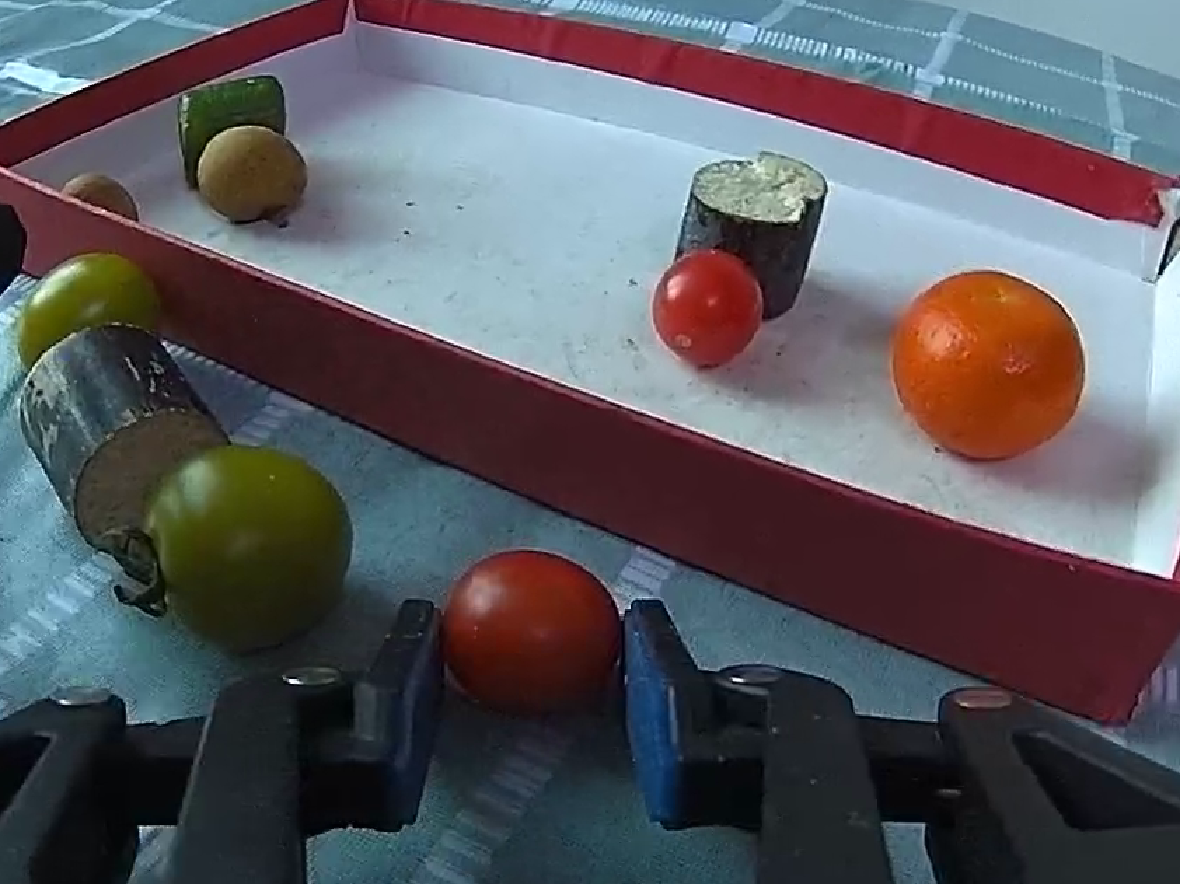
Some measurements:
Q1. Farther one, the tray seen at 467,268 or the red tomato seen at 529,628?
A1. The tray

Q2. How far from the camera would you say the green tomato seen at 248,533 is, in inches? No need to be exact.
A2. Around 6 in

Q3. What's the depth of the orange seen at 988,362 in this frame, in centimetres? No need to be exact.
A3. Around 20 cm

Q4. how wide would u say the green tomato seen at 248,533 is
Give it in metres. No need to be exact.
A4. Around 0.03 m

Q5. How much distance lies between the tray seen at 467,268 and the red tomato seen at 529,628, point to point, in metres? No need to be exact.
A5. Around 0.15 m

